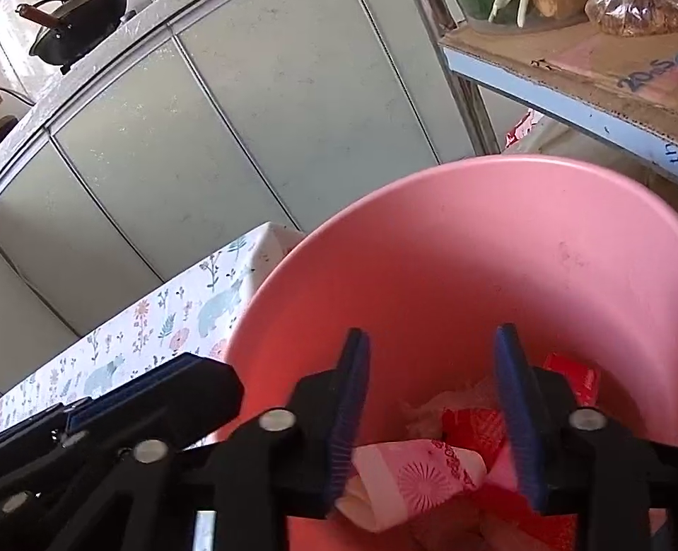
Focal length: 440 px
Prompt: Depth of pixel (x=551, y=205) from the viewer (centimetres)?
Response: Approximately 21.5 cm.

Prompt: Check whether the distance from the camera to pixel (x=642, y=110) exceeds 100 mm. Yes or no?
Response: yes

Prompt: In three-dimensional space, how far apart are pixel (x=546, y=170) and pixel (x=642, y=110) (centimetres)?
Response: Just about 7.7 cm.

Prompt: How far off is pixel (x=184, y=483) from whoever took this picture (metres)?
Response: Close to 0.074 m.

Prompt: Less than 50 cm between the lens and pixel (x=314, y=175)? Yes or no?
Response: no

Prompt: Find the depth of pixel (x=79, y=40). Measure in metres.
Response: Estimated at 0.918 m.

